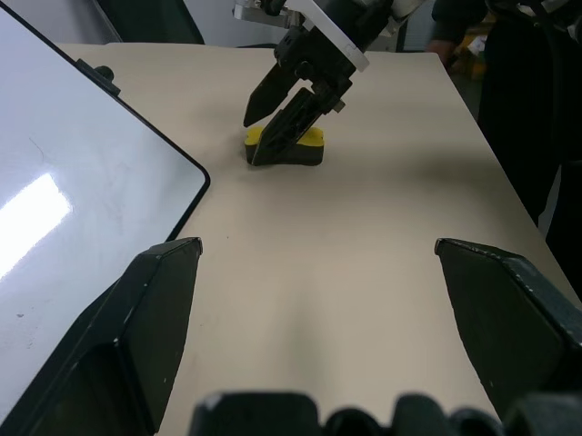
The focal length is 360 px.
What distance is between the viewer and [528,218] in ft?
0.909

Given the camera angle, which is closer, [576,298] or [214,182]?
[576,298]

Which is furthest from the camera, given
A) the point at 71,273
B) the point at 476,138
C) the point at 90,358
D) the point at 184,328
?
the point at 476,138

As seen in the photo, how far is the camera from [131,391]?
6.1 cm

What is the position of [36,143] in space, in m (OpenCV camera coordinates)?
(-0.140, -0.044, 0.193)

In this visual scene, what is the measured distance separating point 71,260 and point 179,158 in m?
0.121

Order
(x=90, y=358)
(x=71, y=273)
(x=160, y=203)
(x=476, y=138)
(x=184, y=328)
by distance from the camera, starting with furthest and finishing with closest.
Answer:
(x=476, y=138) > (x=160, y=203) > (x=71, y=273) > (x=184, y=328) > (x=90, y=358)

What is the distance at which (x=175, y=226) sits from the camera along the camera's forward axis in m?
0.242

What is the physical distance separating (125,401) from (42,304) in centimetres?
12.7

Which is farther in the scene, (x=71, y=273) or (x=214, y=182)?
(x=214, y=182)

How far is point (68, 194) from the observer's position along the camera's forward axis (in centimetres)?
19.1

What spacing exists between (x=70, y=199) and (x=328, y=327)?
159 millimetres

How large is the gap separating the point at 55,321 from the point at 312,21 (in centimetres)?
23.1

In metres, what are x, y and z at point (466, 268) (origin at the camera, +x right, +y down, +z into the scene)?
(0.043, 0.011, 0.087)

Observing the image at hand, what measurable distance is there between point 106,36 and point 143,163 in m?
0.894

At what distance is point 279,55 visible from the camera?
0.260 m

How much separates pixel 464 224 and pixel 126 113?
0.866ft

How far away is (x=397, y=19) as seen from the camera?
0.251 m

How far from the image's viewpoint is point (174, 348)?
0.257 feet

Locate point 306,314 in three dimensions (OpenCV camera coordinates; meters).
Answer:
(0.009, 0.054, 0.208)

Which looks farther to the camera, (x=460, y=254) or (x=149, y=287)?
(x=460, y=254)

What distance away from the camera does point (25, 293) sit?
0.156m

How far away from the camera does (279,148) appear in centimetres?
30.8
